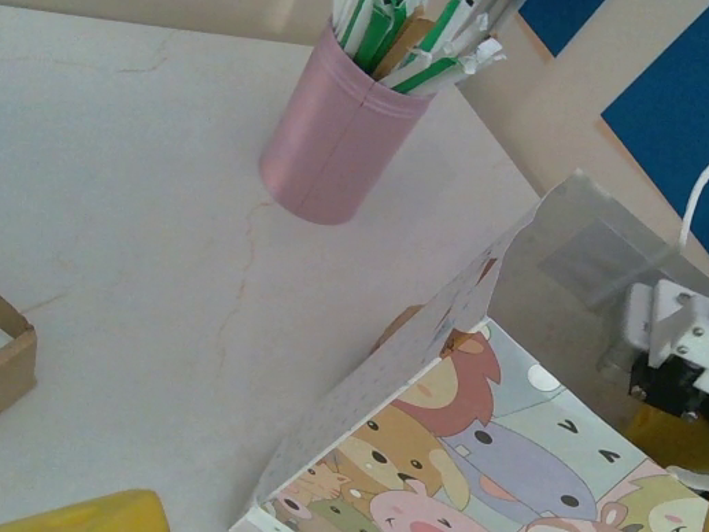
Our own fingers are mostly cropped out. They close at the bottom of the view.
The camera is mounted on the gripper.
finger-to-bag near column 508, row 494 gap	0.107 m
